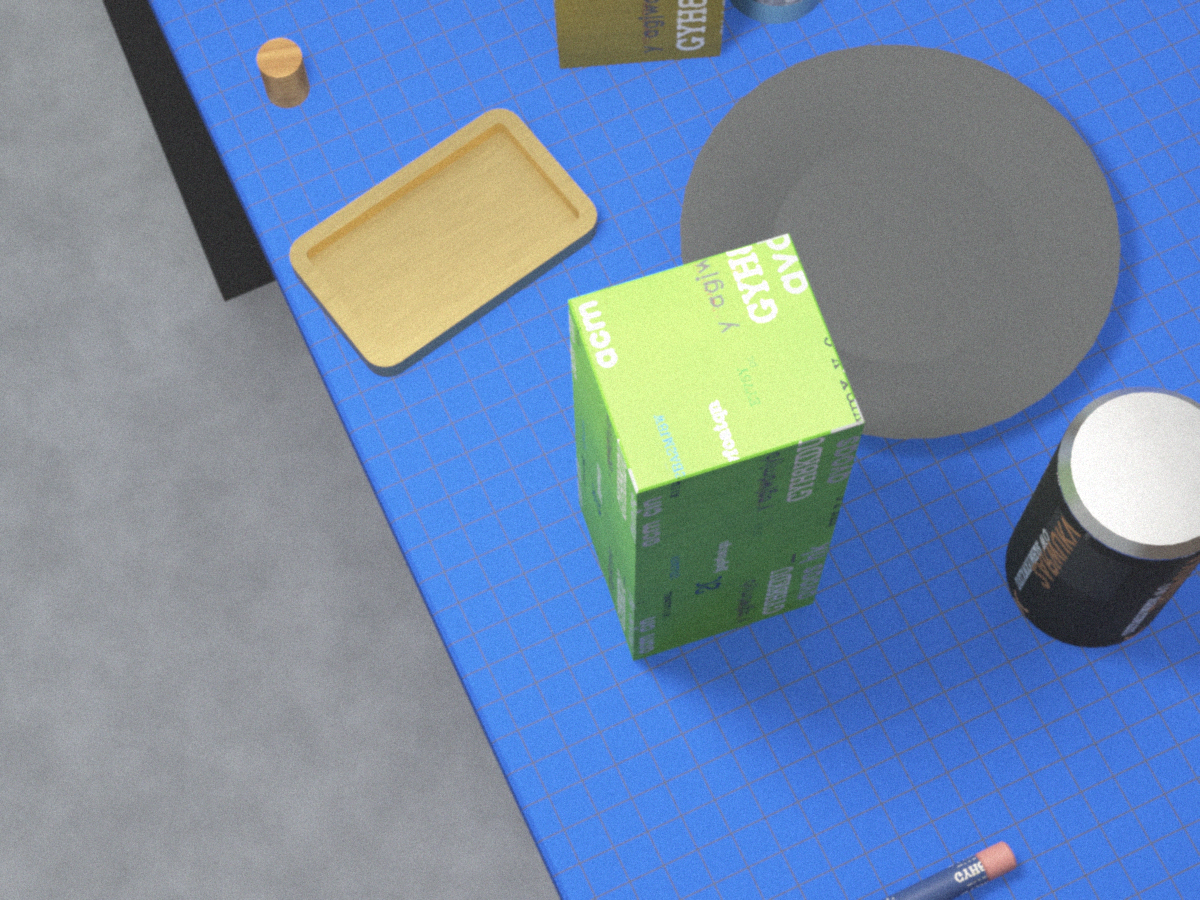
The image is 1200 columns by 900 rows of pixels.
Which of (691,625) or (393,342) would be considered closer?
(691,625)

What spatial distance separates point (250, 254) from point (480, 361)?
98.7 cm

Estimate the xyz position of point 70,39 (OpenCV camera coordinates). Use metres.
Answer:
(-0.494, -0.383, 2.017)

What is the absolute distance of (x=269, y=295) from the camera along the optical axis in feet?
6.302

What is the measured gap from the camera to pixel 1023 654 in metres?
0.870

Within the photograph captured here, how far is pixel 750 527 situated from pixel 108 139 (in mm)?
1358

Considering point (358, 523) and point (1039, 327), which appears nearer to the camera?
point (1039, 327)

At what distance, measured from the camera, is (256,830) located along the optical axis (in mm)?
1750

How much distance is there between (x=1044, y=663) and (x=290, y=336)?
3.762 ft

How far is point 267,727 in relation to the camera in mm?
1780

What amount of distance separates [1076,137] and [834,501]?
26.2cm

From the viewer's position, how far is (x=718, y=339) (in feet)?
2.303

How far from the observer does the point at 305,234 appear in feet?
3.043

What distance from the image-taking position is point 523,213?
0.940 metres

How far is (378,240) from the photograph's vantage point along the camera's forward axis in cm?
93.6

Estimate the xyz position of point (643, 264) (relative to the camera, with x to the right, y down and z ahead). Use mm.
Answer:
(19, -80, 934)

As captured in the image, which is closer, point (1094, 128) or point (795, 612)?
point (795, 612)
